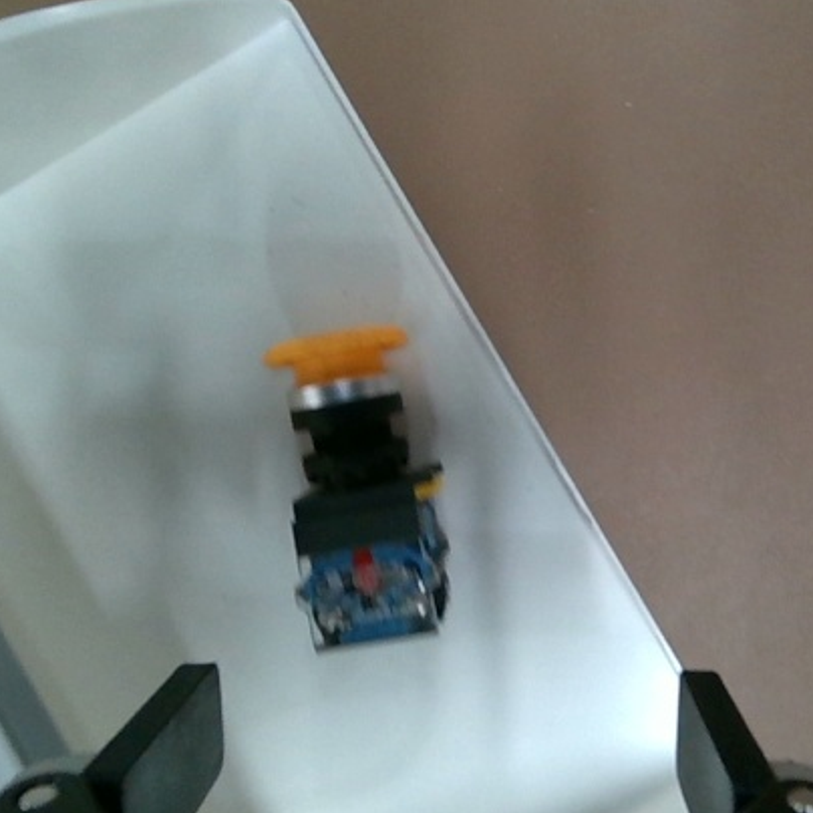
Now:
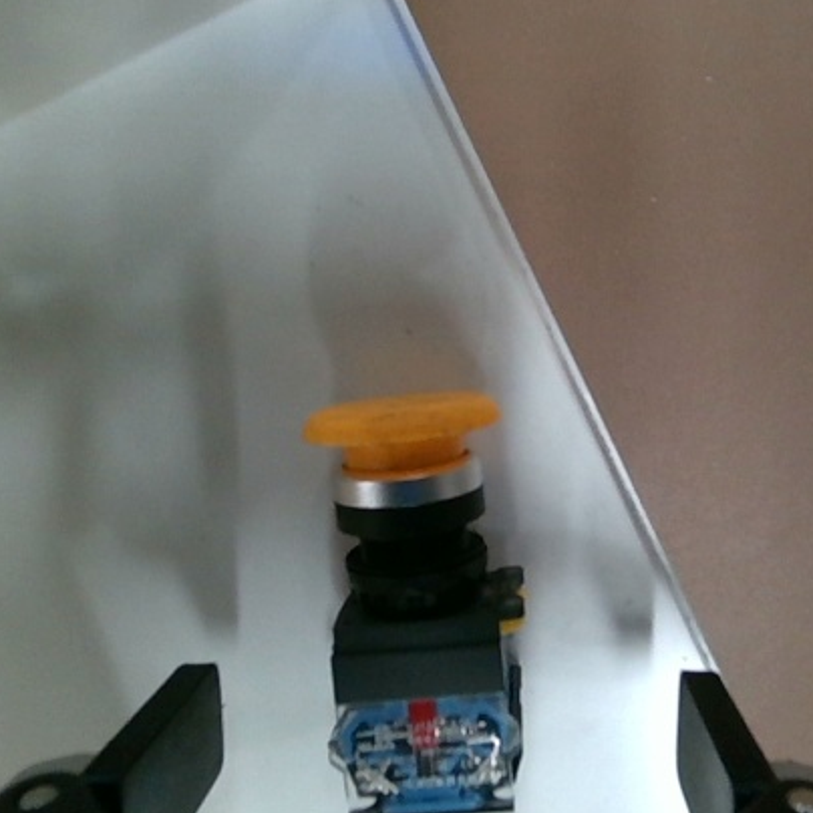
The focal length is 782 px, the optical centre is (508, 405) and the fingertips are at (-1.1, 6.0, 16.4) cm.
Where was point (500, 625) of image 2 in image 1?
[414, 488]
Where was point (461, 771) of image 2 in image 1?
[395, 604]
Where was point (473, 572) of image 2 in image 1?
[393, 453]
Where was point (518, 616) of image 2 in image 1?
[428, 482]
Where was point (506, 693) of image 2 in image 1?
[423, 539]
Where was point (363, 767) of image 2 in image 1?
[322, 608]
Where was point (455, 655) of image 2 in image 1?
[383, 513]
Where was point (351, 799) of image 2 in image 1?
[314, 635]
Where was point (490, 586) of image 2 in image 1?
[409, 465]
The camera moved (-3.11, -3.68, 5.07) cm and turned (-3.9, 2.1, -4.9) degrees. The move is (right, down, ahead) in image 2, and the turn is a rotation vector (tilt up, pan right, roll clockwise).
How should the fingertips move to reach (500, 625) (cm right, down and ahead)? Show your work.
In image 1: (414, 488)
Lens distortion: small
With the camera's turn undone = (414, 488) rotated by (3.9, -2.1, 4.9) degrees = (381, 425)
Shift in y = 425 − 625 = -200 px
Pixels from centre = 425 − 405 = 20 px
Depth = (focal length × move down − pixels from centre × move ahead) / shift = (782 × (-3.68) − 20 × 5.07) / (-200) = (-2877.76 − 101.4) / (-200) = -2979.16 / (-200) = 14.9 cm
Right of the camera = (x − centre x) × depth / focal length = (500 − 508) × 14.9 / 782 = -0.2 cm
Down from the camera = (y − centre y) × depth / focal length = (625 − 405) × 14.9 / 782 = 4.2 cm
Offset = (right, down, depth) − fingertips = (-0.2, 4.2, 14.9) − (-1.1, 6.0, 16.4) = (0.9, -1.8, -1.5) cm
Would closing now pinch that exact spot? no
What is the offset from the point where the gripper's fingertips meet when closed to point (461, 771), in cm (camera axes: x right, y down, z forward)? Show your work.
In image 1: (395, 604)
Lens distortion: small
With the camera's turn undone = (395, 604) rotated by (3.9, -2.1, 4.9) degrees = (353, 538)
Shift in y = 538 − 771 = -233 px
Pixels from centre = 538 − 405 = 133 px
Depth = (focal length × move down − pixels from centre × move ahead) / shift = (782 × (-3.68) − 133 × 5.07) / (-233) = (-2877.76 − 674.31) / (-233) = -3552.07 / (-233) = 15.2 cm
Right of the camera = (x − centre x) × depth / focal length = (461 − 508) × 15.2 / 782 = -0.9 cm
Down from the camera = (y − centre y) × depth / focal length = (771 − 405) × 15.2 / 782 = 7.1 cm
Offset = (right, down, depth) − fingertips = (-0.9, 7.1, 15.2) − (-1.1, 6.0, 16.4) = (0.2, 1.1, -1.2) cm
Would closing now pinch that exact spot? maybe
